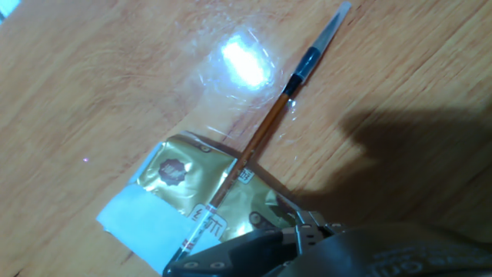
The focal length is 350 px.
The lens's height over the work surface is 28.6 cm.
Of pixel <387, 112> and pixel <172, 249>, pixel <172, 249> is higher.
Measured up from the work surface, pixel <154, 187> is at 5.4 cm.
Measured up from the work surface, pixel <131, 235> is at 5.5 cm.
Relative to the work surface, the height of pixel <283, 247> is 15.6 cm.
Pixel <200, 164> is 4.8 cm above the work surface.
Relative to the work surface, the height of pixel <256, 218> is 5.2 cm.
